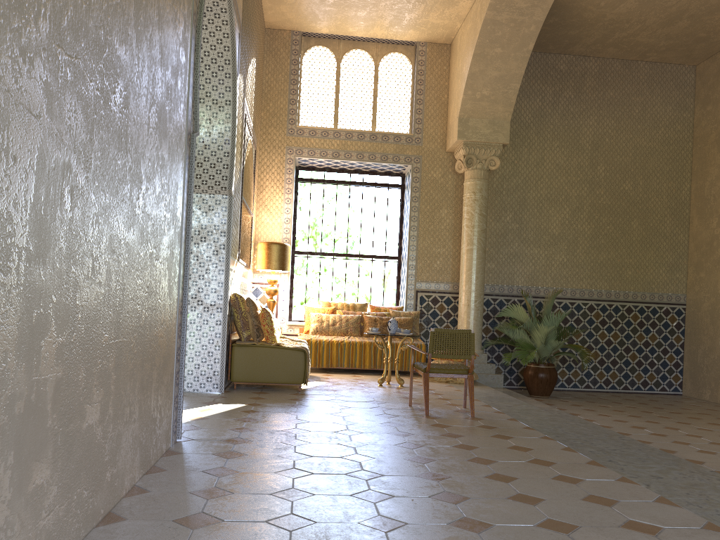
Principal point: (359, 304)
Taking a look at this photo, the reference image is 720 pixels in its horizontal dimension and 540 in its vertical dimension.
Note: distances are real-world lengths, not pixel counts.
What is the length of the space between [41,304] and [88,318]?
2.10 feet

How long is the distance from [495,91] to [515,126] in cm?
189

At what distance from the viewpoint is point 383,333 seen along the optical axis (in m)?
11.8

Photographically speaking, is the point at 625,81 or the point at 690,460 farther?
the point at 625,81

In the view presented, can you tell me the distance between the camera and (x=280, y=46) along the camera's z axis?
1481 cm

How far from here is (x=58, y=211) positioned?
3.02 metres

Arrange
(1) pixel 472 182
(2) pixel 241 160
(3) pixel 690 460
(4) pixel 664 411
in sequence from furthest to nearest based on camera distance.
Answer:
1. (1) pixel 472 182
2. (4) pixel 664 411
3. (2) pixel 241 160
4. (3) pixel 690 460

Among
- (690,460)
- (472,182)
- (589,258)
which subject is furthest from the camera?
(589,258)

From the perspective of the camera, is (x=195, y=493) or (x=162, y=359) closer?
(x=195, y=493)

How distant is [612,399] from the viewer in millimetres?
14205

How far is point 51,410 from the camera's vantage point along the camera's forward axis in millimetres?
3049

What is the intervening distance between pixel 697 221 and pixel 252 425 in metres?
13.1

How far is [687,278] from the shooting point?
1571 centimetres

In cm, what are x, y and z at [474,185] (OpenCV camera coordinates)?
(263, -273, 1430)

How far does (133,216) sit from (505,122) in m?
11.5

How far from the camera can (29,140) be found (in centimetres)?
267

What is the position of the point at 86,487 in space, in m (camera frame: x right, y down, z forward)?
(-1.59, 1.06, 3.61)

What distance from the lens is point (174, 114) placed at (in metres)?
5.45

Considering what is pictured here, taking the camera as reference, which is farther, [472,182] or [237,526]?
[472,182]

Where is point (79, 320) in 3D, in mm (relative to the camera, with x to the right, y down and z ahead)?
(-1519, 84, 3367)

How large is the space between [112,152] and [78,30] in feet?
2.59

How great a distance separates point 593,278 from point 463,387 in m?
5.65

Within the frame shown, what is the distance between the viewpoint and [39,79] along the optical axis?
2740 mm
